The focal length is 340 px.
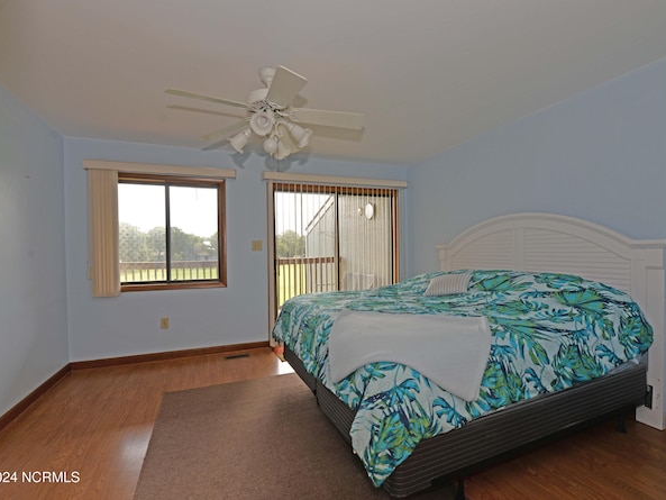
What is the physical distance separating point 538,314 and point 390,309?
0.91 meters

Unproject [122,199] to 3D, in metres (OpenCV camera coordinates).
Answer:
(-2.23, -0.54, 3.65)

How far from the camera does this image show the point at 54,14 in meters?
1.65

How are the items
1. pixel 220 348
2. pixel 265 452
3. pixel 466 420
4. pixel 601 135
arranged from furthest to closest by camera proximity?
pixel 220 348 → pixel 601 135 → pixel 265 452 → pixel 466 420

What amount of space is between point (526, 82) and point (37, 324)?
414cm

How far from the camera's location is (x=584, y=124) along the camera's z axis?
2567 millimetres

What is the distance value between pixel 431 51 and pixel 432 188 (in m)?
2.39

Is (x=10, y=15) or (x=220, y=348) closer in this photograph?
(x=10, y=15)

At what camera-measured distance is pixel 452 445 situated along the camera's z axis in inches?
57.6

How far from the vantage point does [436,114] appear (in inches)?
115

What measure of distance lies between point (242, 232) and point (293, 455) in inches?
102

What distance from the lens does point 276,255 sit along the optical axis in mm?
4152

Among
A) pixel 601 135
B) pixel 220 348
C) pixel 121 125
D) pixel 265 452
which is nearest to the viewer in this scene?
pixel 265 452

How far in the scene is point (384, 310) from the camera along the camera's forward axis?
7.66 feet

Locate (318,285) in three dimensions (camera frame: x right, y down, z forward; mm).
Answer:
(-183, 450, 4282)

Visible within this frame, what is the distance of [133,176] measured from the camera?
3.63 meters

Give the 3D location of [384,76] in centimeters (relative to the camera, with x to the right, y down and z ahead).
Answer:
(34, -115, 227)

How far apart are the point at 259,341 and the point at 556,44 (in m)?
3.73

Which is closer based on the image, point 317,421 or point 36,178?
point 317,421

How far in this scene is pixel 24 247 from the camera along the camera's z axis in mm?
2593

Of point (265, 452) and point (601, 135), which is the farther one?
point (601, 135)

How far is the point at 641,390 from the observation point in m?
2.14

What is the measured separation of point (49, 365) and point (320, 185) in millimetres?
3187
